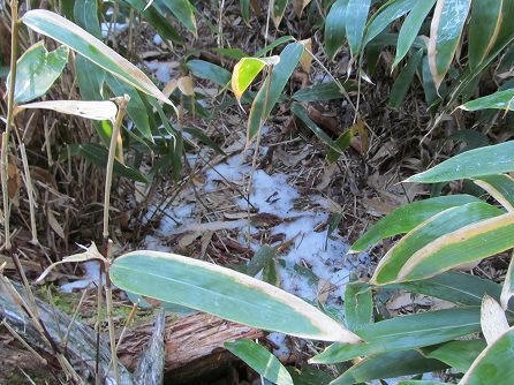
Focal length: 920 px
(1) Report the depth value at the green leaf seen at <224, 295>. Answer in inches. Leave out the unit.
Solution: 34.6
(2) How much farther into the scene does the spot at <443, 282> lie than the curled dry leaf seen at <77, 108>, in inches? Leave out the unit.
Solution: 10.9
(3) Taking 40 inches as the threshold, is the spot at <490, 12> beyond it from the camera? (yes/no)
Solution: Yes.
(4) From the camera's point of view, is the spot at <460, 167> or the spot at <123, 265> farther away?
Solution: spot at <460, 167>
